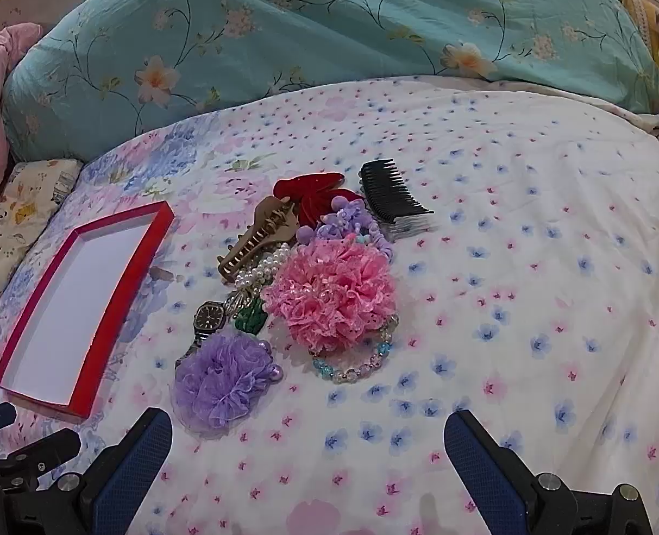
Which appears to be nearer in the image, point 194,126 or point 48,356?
point 48,356

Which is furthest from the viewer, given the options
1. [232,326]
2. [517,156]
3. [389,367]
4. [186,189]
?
[186,189]

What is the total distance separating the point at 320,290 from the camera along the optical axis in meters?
0.224

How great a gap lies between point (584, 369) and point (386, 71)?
552 mm

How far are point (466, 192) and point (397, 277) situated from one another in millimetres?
132

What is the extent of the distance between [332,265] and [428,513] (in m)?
0.169

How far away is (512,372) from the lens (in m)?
0.173

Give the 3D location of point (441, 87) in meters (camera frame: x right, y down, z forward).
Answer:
(0.200, -0.324, 0.509)

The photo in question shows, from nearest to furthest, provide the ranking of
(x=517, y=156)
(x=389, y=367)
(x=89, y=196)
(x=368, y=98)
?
(x=389, y=367) < (x=517, y=156) < (x=368, y=98) < (x=89, y=196)

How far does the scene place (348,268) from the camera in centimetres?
22.8

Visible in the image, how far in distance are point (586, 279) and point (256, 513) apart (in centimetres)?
28.4

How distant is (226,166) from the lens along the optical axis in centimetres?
48.0

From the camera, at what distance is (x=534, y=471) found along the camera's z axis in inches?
5.06

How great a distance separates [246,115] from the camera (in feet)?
1.767

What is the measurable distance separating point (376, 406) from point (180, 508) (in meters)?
0.152

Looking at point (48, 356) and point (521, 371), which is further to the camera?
point (48, 356)

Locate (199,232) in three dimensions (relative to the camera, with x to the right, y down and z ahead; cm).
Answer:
(-15.1, -4.4, 37.2)

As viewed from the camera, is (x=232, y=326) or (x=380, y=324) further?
(x=232, y=326)

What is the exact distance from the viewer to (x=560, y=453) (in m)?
0.129

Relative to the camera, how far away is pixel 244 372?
220 mm

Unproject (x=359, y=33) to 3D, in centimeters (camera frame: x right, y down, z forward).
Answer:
(5.9, -40.8, 47.3)

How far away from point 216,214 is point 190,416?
250mm

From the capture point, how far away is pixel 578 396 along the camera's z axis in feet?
0.483
